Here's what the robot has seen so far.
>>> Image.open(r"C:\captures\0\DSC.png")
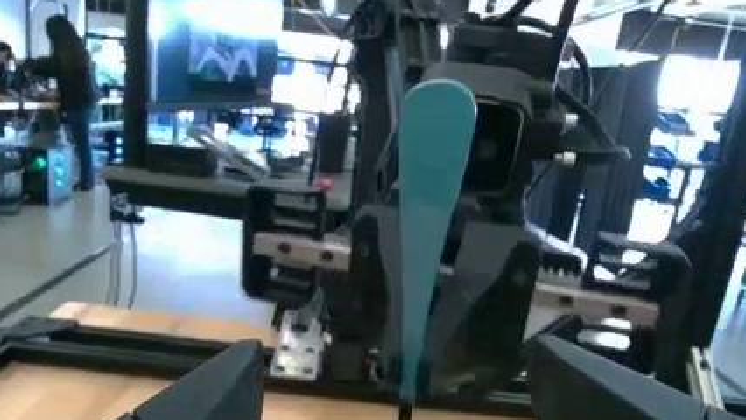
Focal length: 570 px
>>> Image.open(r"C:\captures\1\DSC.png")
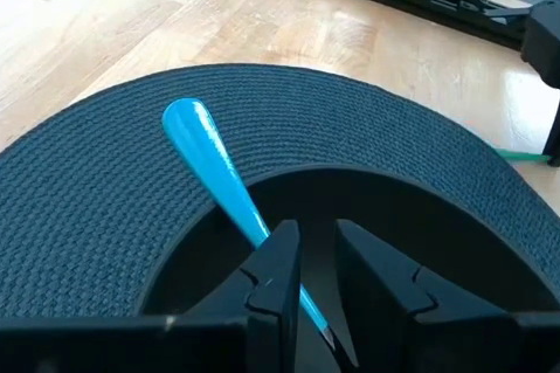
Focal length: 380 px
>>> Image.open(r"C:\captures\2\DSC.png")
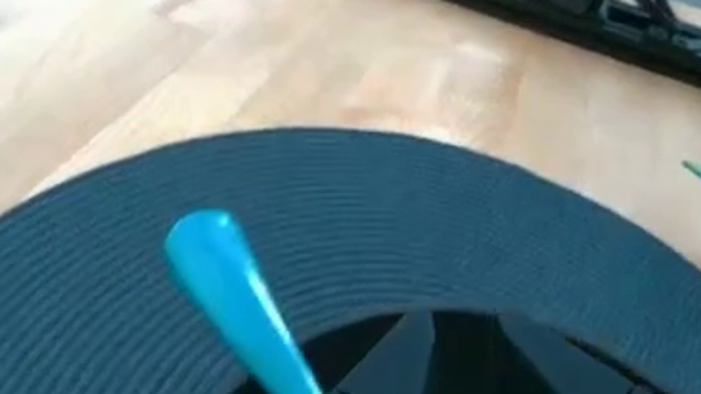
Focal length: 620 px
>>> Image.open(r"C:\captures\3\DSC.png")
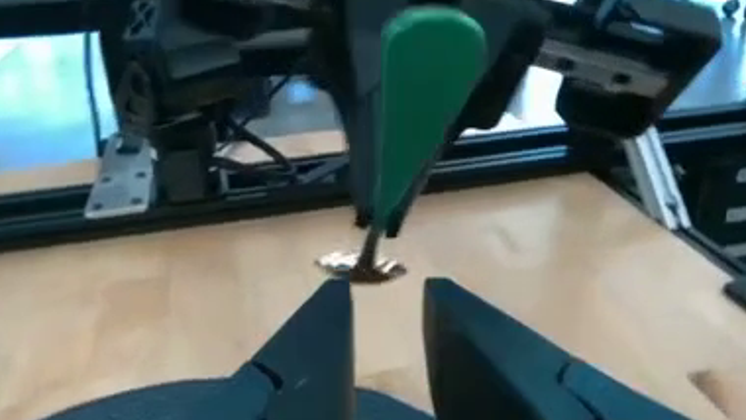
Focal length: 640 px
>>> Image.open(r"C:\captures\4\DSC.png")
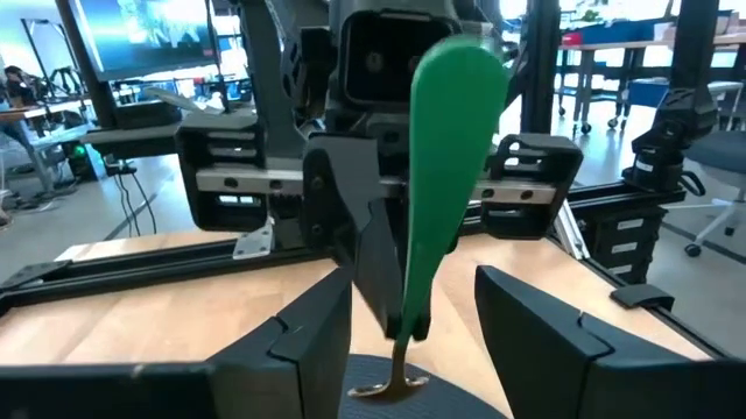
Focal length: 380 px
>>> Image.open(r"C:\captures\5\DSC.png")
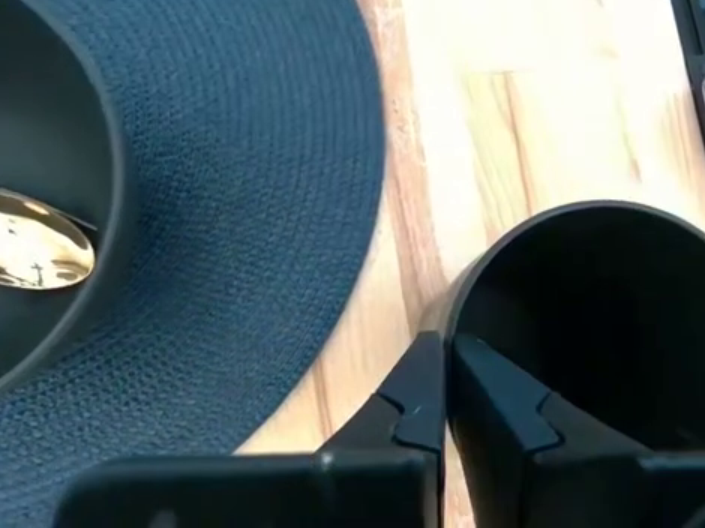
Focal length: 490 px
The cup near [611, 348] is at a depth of 0.153 m.
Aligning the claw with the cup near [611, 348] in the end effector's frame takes 0.057 m right and 0.022 m down.
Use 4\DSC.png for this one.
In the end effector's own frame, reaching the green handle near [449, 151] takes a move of 0.004 m right, 0.042 m up and 0.025 m back.
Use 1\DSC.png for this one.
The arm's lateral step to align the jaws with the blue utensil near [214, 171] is 0.032 m left.
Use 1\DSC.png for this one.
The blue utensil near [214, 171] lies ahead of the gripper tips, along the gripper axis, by 0.023 m.
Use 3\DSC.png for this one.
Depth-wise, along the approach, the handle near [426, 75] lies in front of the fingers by 0.018 m.
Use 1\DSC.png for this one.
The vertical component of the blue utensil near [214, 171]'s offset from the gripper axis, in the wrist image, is 0.010 m up.
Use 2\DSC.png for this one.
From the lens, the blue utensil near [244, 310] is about 0.133 m away.
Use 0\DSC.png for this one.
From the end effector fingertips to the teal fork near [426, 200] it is 0.051 m.
